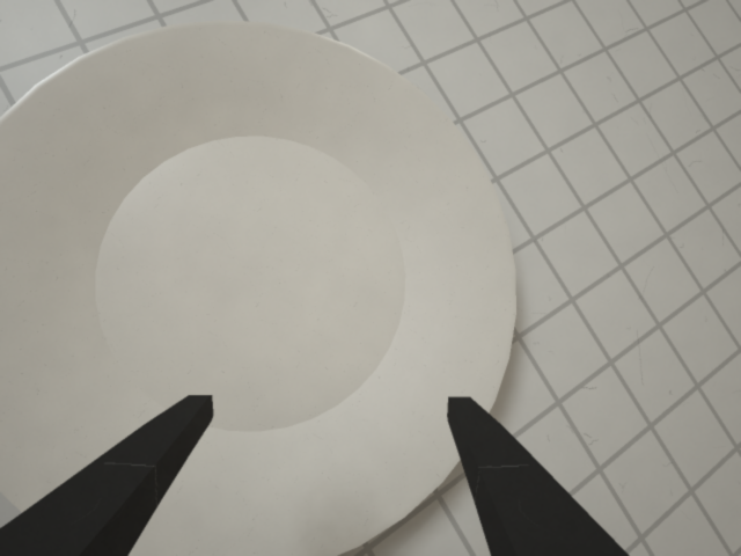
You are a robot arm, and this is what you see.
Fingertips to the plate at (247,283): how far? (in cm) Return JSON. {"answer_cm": 11.3}
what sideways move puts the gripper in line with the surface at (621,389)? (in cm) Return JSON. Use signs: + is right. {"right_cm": 16.1}
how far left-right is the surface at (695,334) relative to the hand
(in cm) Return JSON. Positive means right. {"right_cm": 21.9}
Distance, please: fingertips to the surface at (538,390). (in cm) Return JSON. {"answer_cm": 16.2}
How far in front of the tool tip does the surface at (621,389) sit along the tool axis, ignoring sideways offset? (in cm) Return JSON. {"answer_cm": 11.8}
